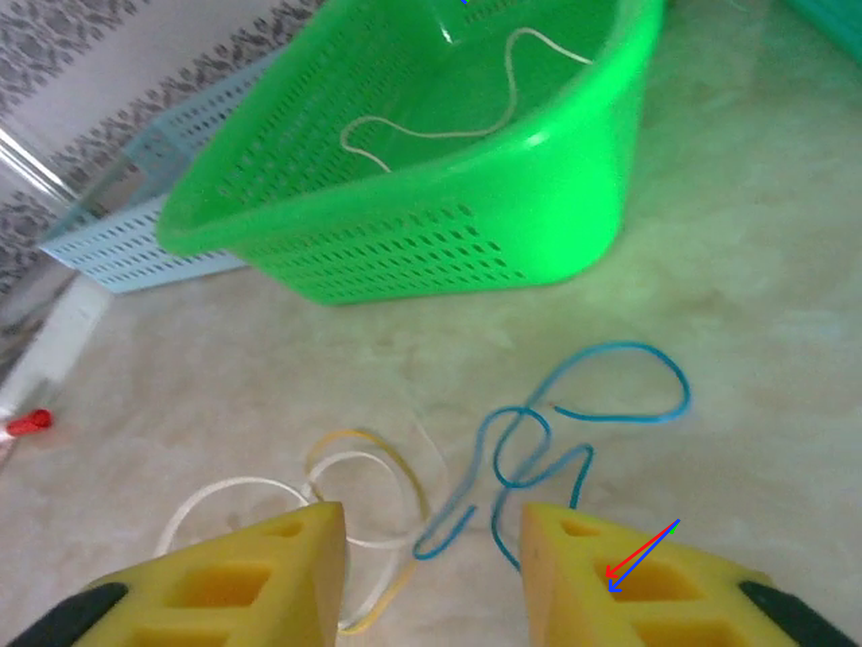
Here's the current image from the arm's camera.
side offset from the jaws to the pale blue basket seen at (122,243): left by 10.2in
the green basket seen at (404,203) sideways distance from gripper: left by 0.4in
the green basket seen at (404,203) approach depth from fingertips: 4.2in
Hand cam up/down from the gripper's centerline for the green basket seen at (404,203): up
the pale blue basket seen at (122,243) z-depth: 17.4in
